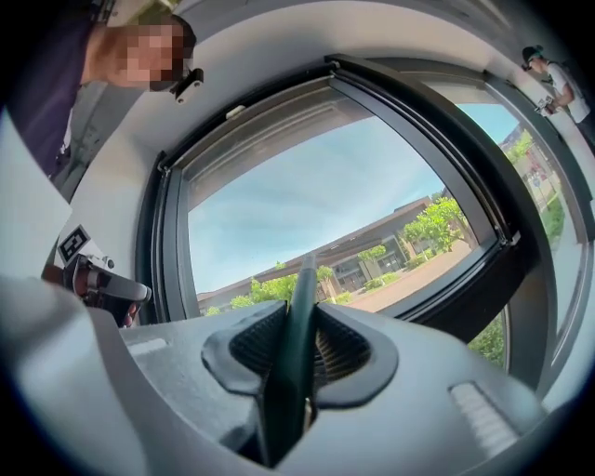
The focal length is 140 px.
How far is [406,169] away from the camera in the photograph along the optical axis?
285 millimetres

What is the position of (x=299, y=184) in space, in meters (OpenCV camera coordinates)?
(0.003, -0.145, 0.393)

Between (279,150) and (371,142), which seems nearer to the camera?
(371,142)

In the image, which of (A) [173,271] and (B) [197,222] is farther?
(B) [197,222]

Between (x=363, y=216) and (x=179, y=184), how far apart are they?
692 millimetres

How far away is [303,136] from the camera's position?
429 mm

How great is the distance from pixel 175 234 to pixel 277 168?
412 mm

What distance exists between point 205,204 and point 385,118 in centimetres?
65.5

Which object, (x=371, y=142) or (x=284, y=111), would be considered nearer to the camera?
(x=371, y=142)

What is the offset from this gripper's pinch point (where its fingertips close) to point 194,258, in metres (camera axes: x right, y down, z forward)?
(-0.358, 0.031, 0.321)

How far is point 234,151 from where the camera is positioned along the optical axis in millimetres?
495

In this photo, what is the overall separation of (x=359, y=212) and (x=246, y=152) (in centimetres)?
47.2

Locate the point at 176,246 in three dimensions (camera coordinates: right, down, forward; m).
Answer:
(-0.402, 0.039, 0.377)

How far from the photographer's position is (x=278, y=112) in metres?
0.449

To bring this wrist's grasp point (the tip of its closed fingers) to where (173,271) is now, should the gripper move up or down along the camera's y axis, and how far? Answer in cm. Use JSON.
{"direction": "down", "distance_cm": 5.8}

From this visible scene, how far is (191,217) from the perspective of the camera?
47.9 cm

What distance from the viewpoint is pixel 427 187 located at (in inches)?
10.30

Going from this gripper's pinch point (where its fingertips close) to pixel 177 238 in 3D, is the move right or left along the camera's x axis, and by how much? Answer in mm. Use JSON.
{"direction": "left", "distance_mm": 405}

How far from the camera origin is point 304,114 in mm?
443

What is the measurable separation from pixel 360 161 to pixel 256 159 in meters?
0.356

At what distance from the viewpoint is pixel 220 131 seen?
42.7 cm

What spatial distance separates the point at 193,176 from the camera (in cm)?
52.9

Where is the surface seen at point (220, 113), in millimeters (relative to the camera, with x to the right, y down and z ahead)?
(-271, -420, 362)

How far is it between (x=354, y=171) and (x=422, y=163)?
0.179 m

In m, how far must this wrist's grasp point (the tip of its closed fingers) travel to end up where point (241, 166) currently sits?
0.528
